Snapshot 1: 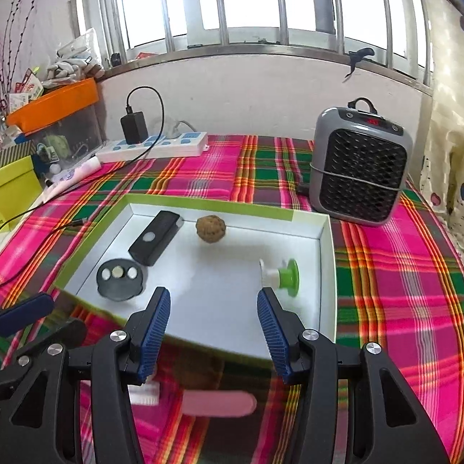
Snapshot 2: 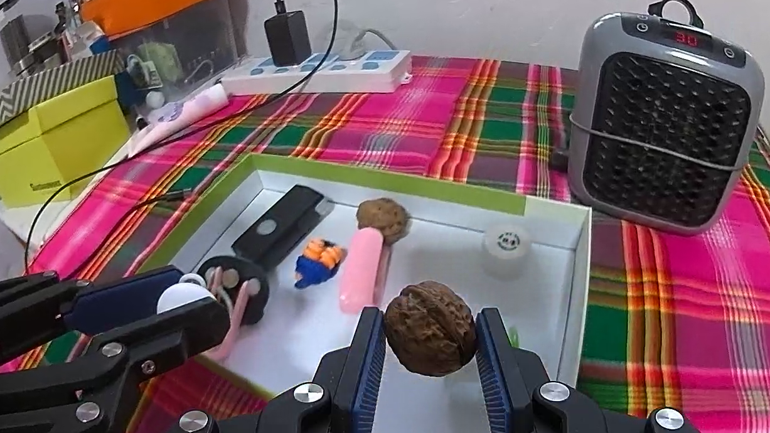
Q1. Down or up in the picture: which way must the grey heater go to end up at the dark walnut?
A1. down

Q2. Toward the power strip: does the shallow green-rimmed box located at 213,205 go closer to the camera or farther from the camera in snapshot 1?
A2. farther

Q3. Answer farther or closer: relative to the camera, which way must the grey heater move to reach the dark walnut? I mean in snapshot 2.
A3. closer

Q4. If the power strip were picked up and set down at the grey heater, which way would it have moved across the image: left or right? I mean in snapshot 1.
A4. right

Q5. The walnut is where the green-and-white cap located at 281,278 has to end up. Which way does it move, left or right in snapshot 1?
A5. left

